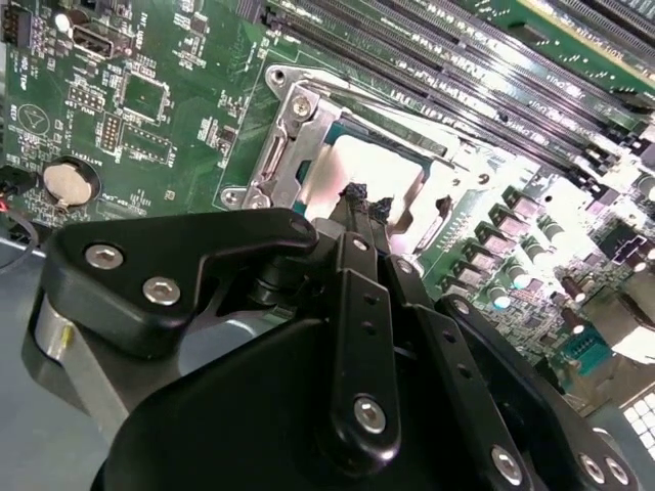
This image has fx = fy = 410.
estimated depth of the spot at (355,131) - 16.0 centimetres
distance from camera to the spot at (188,112) - 16.1 centimetres
which nearer the spot at (448,40) or the spot at (305,419) - the spot at (305,419)
the spot at (335,15) camera depth - 13.9 centimetres
